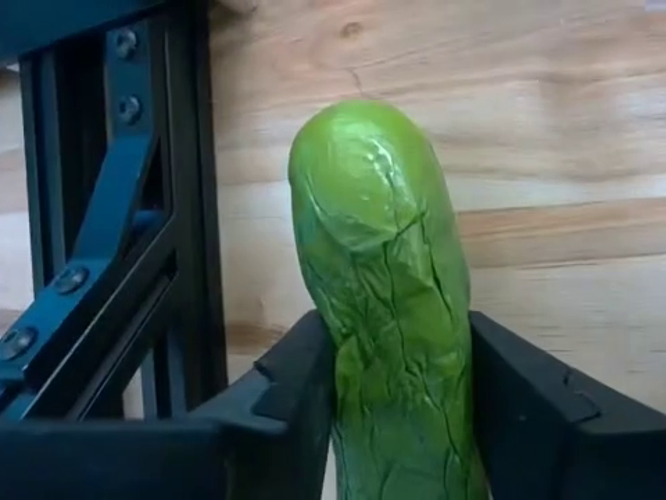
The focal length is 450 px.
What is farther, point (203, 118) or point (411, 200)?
point (203, 118)

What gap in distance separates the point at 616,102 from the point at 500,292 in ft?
0.183

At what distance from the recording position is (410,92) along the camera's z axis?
0.130 m

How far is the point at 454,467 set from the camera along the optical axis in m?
0.085

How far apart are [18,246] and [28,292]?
0.022m

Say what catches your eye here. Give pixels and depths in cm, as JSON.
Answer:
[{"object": "green cucumber", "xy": [382, 264], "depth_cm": 8.3}]

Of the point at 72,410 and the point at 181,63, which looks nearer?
the point at 72,410

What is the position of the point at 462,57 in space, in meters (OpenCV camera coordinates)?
(0.036, -0.054, 0.123)

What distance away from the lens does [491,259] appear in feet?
0.398

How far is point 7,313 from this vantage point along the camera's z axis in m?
0.220

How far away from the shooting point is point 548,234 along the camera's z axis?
114 millimetres

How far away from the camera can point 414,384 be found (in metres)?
0.085

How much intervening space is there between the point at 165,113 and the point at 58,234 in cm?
6.6

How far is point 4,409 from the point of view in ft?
0.347

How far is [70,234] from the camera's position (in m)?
0.172

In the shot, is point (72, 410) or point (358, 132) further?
point (72, 410)

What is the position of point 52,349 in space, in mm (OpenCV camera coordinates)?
(-66, 23, 110)
